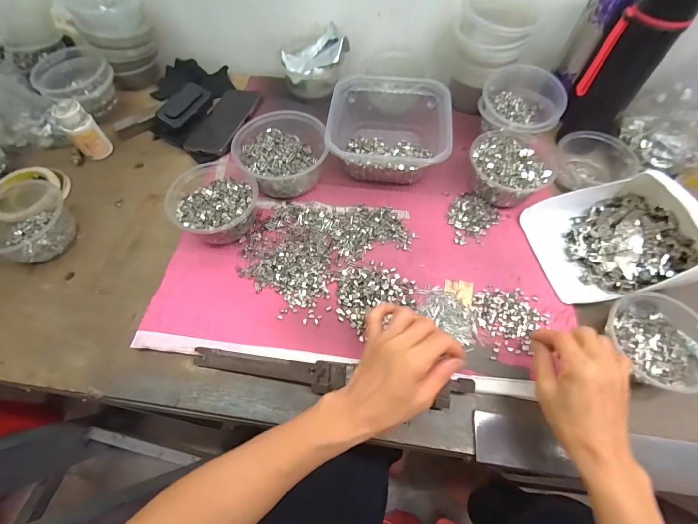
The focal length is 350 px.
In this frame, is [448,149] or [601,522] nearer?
[601,522]

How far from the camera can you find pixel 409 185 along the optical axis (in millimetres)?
536

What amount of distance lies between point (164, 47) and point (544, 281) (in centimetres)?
75.8

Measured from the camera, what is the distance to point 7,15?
0.56m

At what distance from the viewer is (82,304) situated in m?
0.46

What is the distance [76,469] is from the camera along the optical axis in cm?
87.9

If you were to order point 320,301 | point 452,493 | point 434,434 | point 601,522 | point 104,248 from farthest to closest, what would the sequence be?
1. point 452,493
2. point 104,248
3. point 320,301
4. point 434,434
5. point 601,522

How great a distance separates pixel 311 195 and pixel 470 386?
0.33 meters

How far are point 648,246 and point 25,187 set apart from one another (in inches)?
33.81

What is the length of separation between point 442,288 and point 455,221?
0.11 metres

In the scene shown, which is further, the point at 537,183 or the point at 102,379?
the point at 537,183

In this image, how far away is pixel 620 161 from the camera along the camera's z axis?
1.772 feet

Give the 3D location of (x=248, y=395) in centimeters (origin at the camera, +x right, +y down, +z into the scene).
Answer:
(-11.3, 15.0, 39.4)

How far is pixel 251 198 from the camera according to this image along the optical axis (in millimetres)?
456

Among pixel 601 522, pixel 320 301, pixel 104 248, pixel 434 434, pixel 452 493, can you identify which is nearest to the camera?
pixel 601 522

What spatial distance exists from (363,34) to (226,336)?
1.808 feet

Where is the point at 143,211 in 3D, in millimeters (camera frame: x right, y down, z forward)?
(-311, -77, 531)

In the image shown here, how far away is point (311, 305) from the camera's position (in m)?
0.44

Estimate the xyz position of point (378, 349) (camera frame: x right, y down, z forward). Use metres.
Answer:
(0.029, 0.084, 0.336)

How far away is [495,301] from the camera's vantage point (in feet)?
1.43

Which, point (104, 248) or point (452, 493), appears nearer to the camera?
point (104, 248)

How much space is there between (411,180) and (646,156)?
34.6 centimetres

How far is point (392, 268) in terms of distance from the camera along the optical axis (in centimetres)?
46.2
